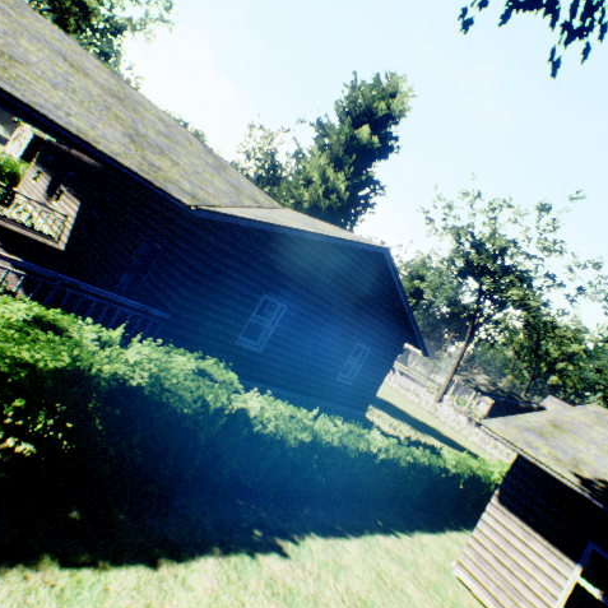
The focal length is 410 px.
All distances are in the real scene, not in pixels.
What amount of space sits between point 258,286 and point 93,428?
5.95 meters

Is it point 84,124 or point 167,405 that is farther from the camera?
point 84,124

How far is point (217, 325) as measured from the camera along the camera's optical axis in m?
10.7

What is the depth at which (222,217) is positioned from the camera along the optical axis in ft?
29.6

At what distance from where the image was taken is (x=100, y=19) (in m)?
37.9

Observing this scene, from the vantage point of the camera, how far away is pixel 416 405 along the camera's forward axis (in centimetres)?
4098

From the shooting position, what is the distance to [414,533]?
11.1m

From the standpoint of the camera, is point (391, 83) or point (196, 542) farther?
point (391, 83)

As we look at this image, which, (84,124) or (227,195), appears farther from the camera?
(227,195)

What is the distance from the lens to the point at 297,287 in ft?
39.2

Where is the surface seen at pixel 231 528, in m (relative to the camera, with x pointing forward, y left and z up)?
(7.25, 1.24, -3.87)

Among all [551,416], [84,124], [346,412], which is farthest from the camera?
[346,412]

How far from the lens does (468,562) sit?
389 inches

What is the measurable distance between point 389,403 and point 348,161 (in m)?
18.6

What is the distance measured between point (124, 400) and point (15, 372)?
1.37m

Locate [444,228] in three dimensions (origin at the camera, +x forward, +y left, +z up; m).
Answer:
(41.10, -14.55, 7.80)

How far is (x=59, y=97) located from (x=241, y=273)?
504 centimetres

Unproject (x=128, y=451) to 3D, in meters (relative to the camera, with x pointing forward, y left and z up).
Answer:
(6.23, 2.56, -2.16)

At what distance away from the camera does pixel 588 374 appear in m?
45.0

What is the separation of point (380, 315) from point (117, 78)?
11.0 meters

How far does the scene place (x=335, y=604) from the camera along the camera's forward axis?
678 cm

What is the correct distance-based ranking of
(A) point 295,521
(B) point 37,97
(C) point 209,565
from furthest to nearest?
(A) point 295,521
(B) point 37,97
(C) point 209,565

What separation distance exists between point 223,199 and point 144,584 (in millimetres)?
8211
